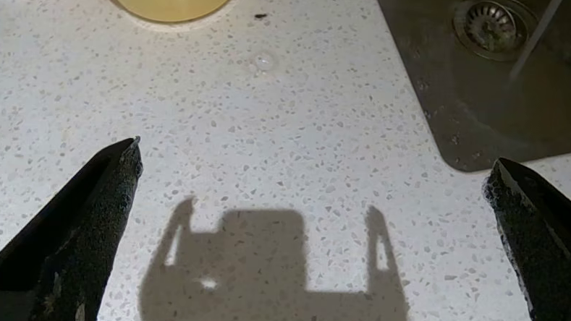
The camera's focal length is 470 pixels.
From this vantage point, how far off is the spot at pixel <455, 122>? Measure in cm. Digits only. 56.5
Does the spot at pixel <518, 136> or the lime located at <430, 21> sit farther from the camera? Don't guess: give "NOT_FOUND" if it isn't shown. NOT_FOUND
Find the counter. Give the pixel, then the depth in cm. Don't guess: give "NOT_FOUND" if it isn't shown. <276, 116>, 31.8 cm
How far into the scene is the spot at pixel <556, 45>, counting from the camera? Measure in cm. Digits only. 62.3
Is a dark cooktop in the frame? no
